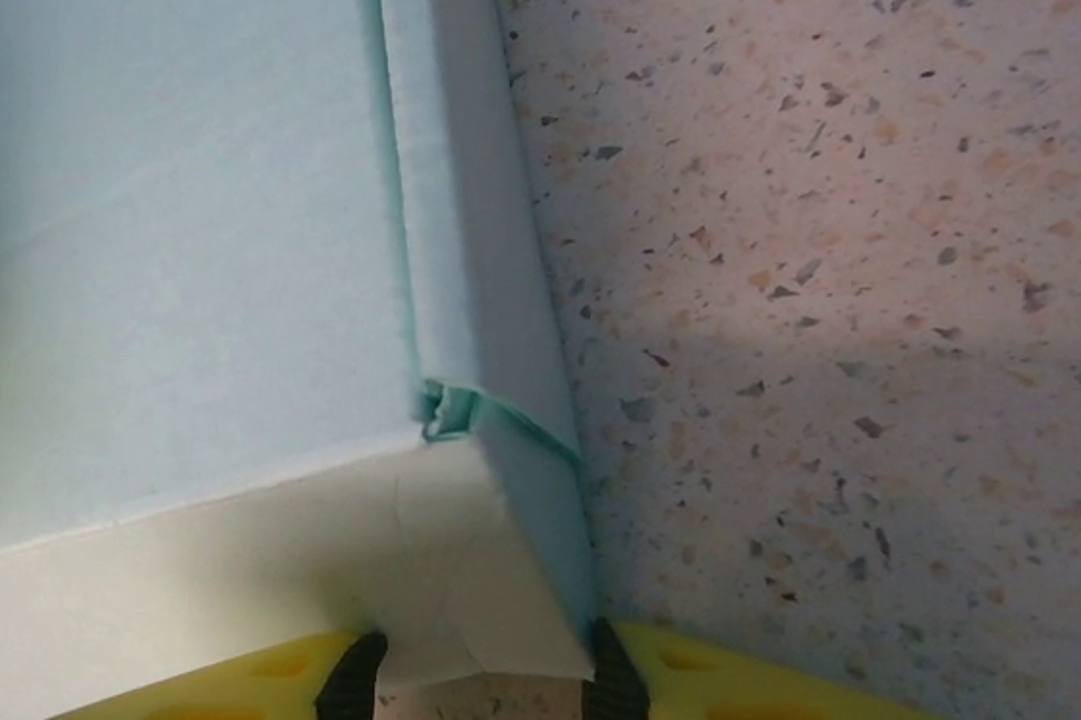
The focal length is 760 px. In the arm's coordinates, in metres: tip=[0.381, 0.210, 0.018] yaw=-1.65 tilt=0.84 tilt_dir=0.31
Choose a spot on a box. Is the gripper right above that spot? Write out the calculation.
Box: at (136, 221)
Going straight down, the gripper lands at: (477, 661)
Error right in the image ~ -0.031 m
Error up in the image ~ 0.052 m
Image right, in the arm's axes = (cos(yaw), sin(yaw)) = (cos(-1.65), sin(-1.65)) = (-0.079, -0.997)
Image up, in the arm's axes = (-sin(yaw), cos(yaw)) = (0.997, -0.079)
Move = error right * image right + error up * image up = -0.031 * (-0.079, -0.997) + 0.052 * (0.997, -0.079) = (0.054, 0.027) m
Goal = tip + move = (0.381, 0.210) + (0.054, 0.027) = (0.435, 0.237) m
Distance to move = sqrt(0.054**2 + 0.027**2) = 0.060 m
Lined up (within 0.02 m)? 0.060 >= 0.02, so no
